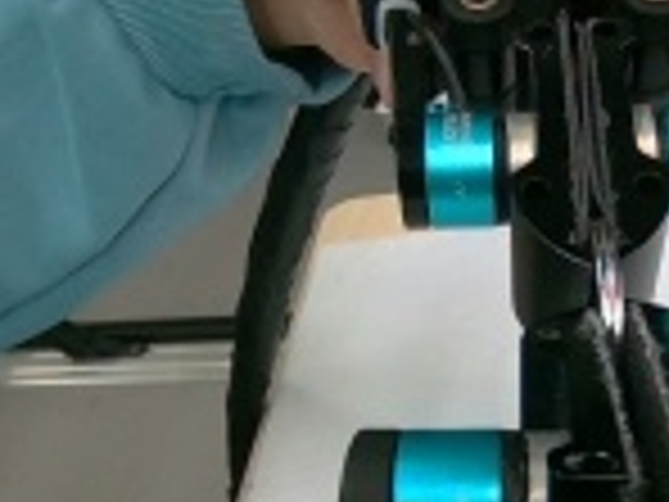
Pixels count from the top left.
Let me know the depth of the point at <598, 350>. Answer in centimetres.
9.8 centimetres
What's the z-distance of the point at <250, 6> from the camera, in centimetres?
28.8 centimetres
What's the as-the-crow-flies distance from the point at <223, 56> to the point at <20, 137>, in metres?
0.072 metres
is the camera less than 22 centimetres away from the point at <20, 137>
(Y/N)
N
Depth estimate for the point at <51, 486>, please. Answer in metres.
1.614 metres
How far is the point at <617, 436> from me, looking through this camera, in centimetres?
8.6 centimetres
